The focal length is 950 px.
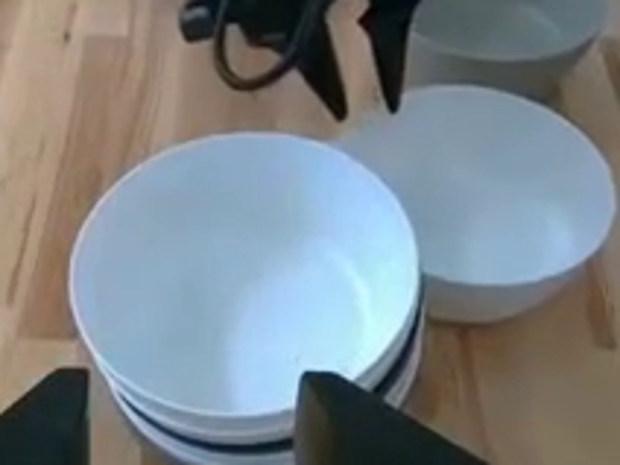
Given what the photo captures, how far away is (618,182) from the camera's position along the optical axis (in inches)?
26.30

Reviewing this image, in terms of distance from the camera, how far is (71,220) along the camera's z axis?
1.990 feet

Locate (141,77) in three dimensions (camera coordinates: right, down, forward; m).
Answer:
(-0.128, -0.116, 0.705)

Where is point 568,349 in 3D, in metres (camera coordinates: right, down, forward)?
(0.143, 0.067, 0.576)

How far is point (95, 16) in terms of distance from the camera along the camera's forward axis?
750 millimetres

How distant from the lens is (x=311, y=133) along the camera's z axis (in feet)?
2.224

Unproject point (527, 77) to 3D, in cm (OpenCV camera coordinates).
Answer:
(13.8, -10.1, 66.2)

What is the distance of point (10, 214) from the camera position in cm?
60.4

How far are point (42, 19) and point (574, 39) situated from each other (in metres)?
0.396

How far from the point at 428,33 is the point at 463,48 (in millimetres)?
27

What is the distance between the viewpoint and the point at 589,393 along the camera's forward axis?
0.558 m

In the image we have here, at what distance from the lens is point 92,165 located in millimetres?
641

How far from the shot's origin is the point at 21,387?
20.54 inches

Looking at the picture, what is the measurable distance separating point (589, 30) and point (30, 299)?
413mm

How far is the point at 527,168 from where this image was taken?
2.001 feet
